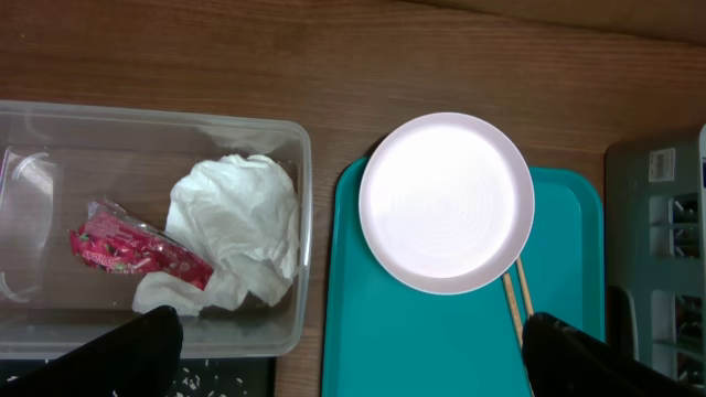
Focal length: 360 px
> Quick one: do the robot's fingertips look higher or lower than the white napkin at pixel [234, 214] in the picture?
In the picture, the robot's fingertips appear lower than the white napkin at pixel [234, 214].
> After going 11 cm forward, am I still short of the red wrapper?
yes
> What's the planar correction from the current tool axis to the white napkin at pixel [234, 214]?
It's 11.6 cm left and 9.3 cm down in the gripper's frame.
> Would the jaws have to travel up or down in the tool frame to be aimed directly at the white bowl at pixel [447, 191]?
In the gripper's frame, the vertical direction toward the white bowl at pixel [447, 191] is down.
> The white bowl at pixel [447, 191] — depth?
Estimated at 39.0 cm.
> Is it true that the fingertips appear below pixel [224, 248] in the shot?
Yes.
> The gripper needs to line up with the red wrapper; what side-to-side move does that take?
Approximately 21.6 cm left.
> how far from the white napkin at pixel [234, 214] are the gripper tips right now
27.8 cm from the fingertips.
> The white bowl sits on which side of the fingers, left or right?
Right, as far as I can tell.
